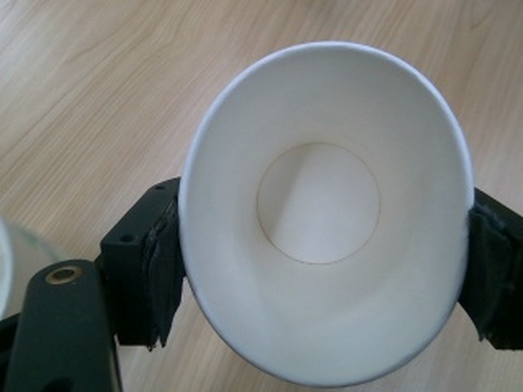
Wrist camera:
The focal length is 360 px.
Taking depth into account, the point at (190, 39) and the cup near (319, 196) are 165 millimetres apart.
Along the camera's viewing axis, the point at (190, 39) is 235 millimetres out.
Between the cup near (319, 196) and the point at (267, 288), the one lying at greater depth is the cup near (319, 196).
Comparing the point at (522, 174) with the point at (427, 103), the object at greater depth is the point at (522, 174).
